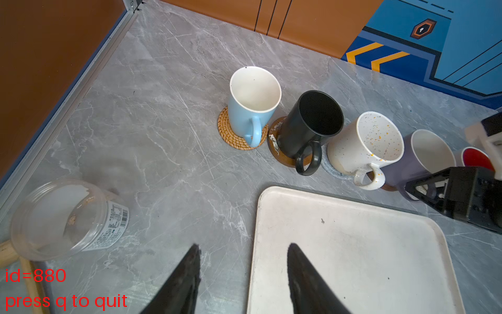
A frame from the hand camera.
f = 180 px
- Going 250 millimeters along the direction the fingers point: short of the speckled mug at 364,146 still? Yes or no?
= no
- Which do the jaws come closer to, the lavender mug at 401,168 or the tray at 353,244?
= tray
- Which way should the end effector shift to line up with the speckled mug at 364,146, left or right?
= right
